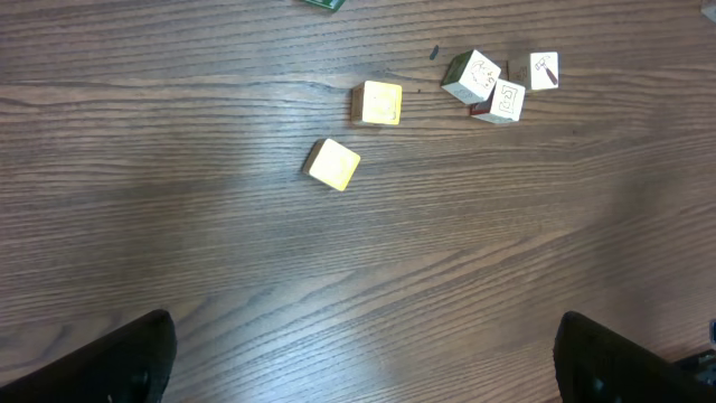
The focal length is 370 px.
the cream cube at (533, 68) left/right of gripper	right
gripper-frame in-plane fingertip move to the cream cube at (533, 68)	right: 14.8 centimetres and up: 3.9 centimetres
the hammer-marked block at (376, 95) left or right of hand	right
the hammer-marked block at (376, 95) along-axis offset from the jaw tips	20.3 centimetres
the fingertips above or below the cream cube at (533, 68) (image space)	below
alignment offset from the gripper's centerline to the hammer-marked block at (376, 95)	right: 1.3 centimetres and up: 2.5 centimetres
